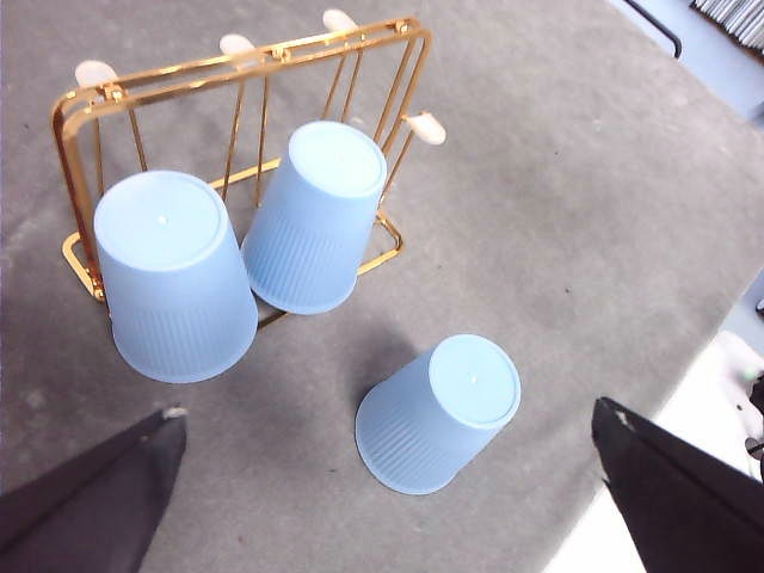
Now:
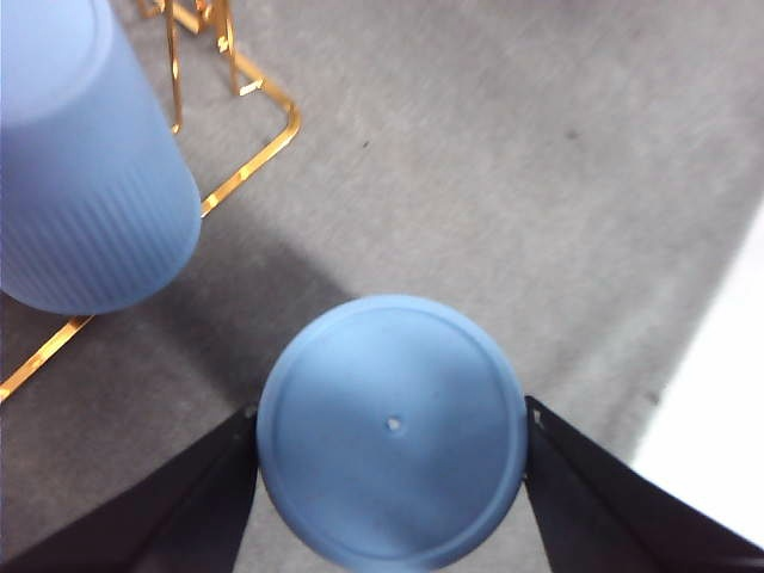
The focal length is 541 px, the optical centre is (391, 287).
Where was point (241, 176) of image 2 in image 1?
[366, 268]
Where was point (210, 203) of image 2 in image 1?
hidden
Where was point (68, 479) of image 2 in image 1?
[238, 412]
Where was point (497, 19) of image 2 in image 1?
[526, 216]
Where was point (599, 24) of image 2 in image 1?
[590, 231]
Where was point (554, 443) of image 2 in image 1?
on the gripper
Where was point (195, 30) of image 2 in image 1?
hidden
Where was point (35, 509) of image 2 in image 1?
[215, 424]
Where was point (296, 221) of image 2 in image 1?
[392, 300]
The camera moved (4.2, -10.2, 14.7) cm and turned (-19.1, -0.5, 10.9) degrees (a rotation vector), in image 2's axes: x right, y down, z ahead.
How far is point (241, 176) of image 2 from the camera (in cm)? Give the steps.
In image 1: (366, 268)
Lens distortion: small
Corrected for the turn = (366, 268) rotated by (19.1, 0.5, -10.9) degrees = (348, 85)
Disparity in x = 348 - 241 = 107 px
Pixels from centre = 348 - 391 = -43 px
Depth = (focal length * move right - pixels from centre * move ahead) / disparity = (541 * 4.2 - (-43) * 14.7) / 107 = (2272.2 - (-632.1)) / 107 = 2904.3 / 107 = 27.1 cm
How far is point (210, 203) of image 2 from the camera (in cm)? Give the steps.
In image 1: hidden, so can't triangulate
Estimated depth ≈ 27.2 cm
